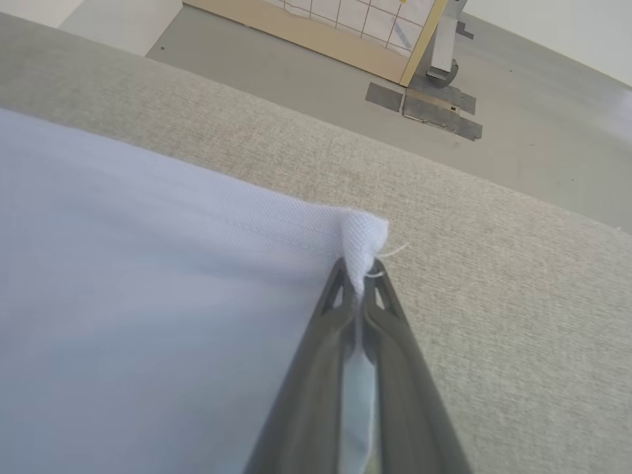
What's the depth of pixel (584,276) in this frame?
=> 168 mm.
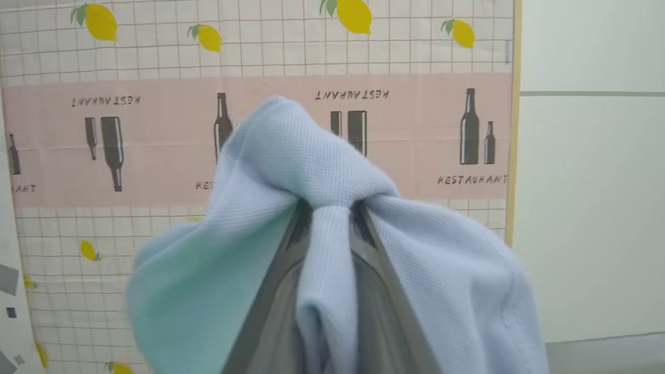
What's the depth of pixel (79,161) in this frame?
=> 710 mm.
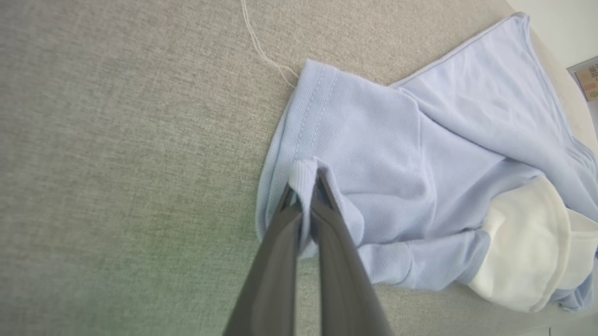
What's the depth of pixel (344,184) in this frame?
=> 137 mm.
